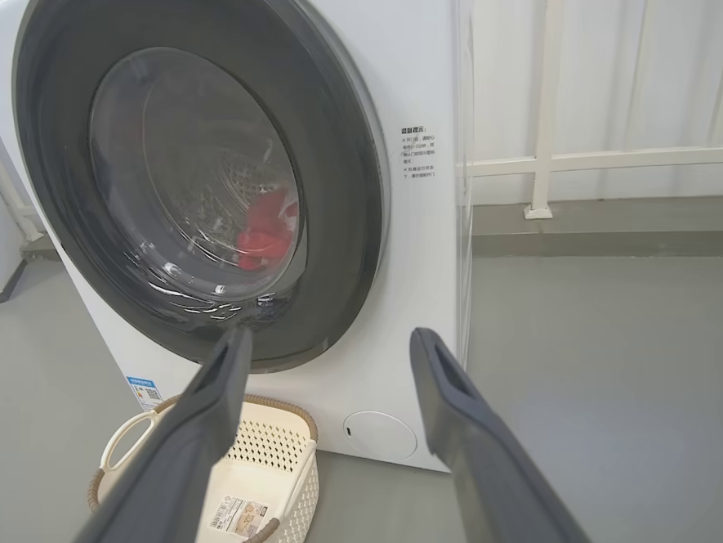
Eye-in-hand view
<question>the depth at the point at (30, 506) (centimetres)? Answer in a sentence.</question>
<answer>The point at (30, 506) sits 57.6 cm from the camera.</answer>
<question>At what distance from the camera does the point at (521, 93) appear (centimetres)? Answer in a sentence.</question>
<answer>The point at (521, 93) is at a depth of 102.6 cm.</answer>
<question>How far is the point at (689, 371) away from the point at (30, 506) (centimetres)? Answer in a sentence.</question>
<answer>The 3D distance between the point at (689, 371) and the point at (30, 506) comes to 110.5 cm.</answer>
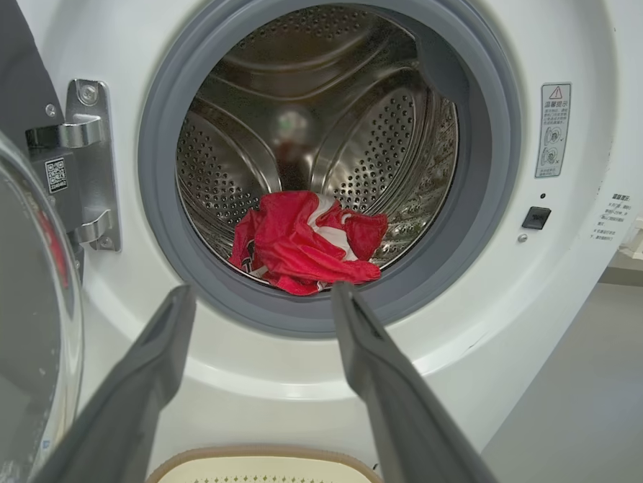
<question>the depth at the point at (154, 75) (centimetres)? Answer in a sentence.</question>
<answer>The point at (154, 75) sits 22.1 cm from the camera.</answer>
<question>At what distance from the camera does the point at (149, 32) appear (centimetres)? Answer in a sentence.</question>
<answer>The point at (149, 32) is at a depth of 20.7 cm.</answer>
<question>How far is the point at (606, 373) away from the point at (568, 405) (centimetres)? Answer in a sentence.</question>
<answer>The 3D distance between the point at (606, 373) and the point at (568, 405) comes to 19.5 cm.</answer>
